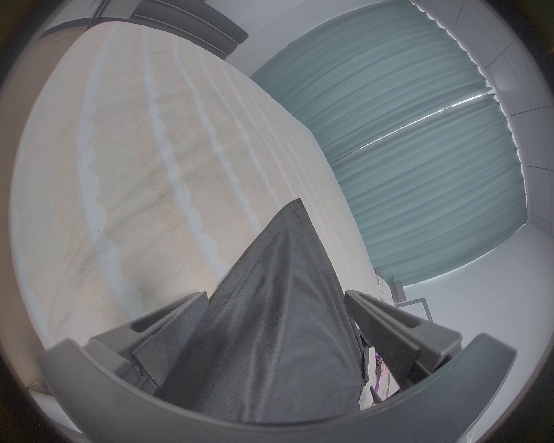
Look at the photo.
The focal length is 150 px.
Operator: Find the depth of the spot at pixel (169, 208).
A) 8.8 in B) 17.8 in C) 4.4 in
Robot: C) 4.4 in
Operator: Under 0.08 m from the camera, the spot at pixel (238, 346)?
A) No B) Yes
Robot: A) No
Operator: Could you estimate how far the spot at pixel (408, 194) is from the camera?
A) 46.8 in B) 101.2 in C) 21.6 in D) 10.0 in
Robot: A) 46.8 in
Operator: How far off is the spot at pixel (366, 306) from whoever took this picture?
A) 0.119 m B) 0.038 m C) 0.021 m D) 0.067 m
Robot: D) 0.067 m
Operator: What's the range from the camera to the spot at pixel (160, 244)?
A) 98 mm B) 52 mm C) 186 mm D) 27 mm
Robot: A) 98 mm
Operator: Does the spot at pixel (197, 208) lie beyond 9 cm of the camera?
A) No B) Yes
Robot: B) Yes
